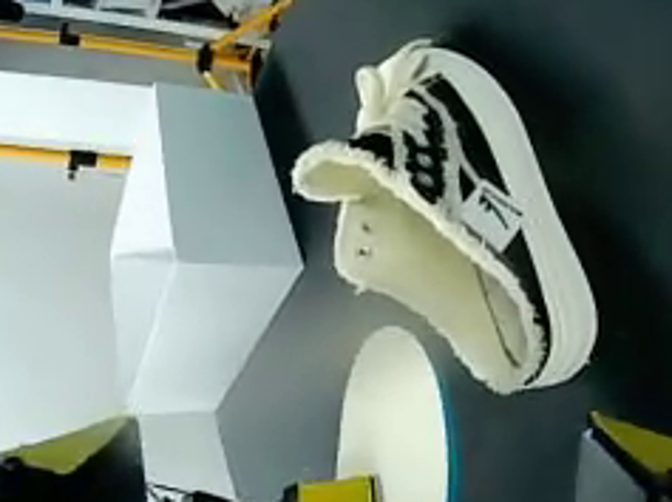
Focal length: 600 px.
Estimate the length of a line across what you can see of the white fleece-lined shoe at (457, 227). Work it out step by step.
Real size ≈ 13.1 cm
Opposite edges: (349, 281), (542, 185)
Apparent size = √((542 − 349)² + (281 − 185)²) = 216 px
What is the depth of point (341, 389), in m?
0.555
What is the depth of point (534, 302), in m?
0.305
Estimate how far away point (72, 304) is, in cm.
172.6
